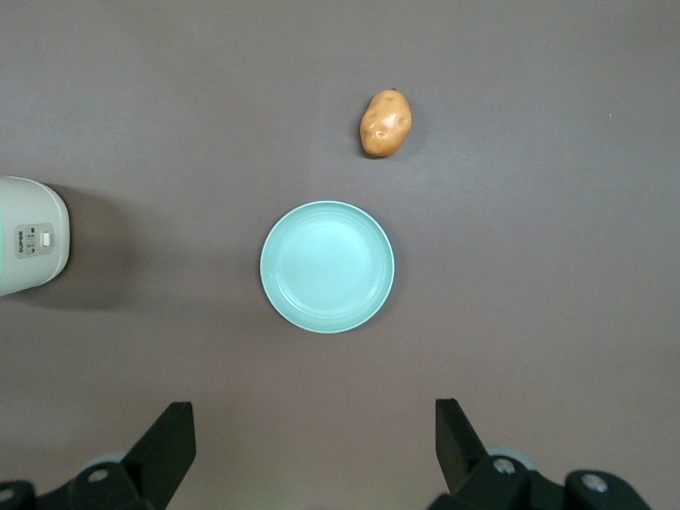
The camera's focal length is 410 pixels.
<question>camera to the pale green plate at [327, 266] distance pls
Report lengths in mm.</question>
<answer>618</answer>
<question>Would the surface at [510, 459] be more than 200mm from the camera in this shot?</question>
<answer>no</answer>
<question>Tell me the distance between the camera and the potato at [385, 123]. Report lengths in mm.</question>
<answer>553</answer>
<question>Tell me how far into the scene the surface at [84, 166] sits, measured from the camera. Report lengths in mm.</question>
<answer>610</answer>
<question>Distance of the surface at [203, 197] from the lens, in mm?</question>
<answer>616</answer>
<question>Depth reading at the surface at [210, 223], in mm?</question>
<answer>621</answer>
<question>Between the pale green plate at [327, 266] and the potato at [385, 123], what's the distance, in mm?</question>
<answer>220</answer>
<question>What's the depth to the surface at [361, 276], in mm?</question>
<answer>620</answer>
